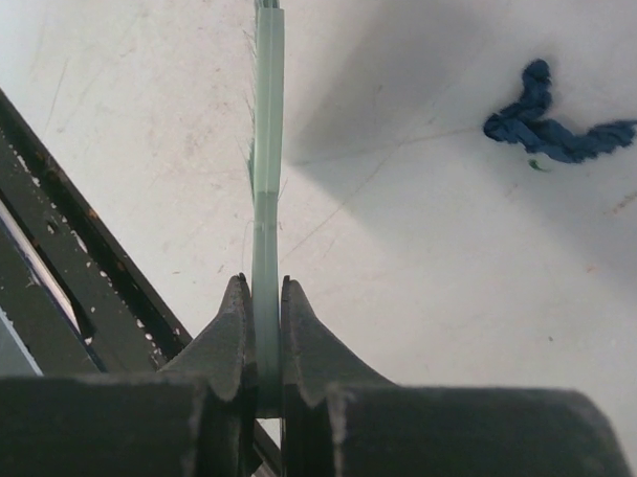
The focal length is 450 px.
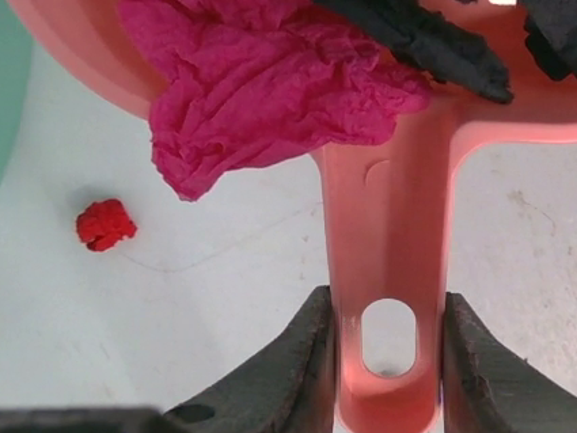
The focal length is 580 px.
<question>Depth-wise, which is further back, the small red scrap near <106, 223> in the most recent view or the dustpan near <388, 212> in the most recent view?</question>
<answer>The small red scrap, by depth.</answer>
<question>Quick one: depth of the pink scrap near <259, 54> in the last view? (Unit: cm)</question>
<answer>The pink scrap near <259, 54> in the last view sits about 10.6 centimeters away.</answer>
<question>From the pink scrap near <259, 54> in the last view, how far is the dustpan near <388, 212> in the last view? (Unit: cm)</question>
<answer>That's roughly 3.9 centimeters.</answer>
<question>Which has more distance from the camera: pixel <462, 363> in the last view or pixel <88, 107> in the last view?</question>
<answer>Pixel <88, 107> in the last view.</answer>
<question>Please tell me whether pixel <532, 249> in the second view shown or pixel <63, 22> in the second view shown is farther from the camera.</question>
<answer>Pixel <532, 249> in the second view shown is deeper.</answer>
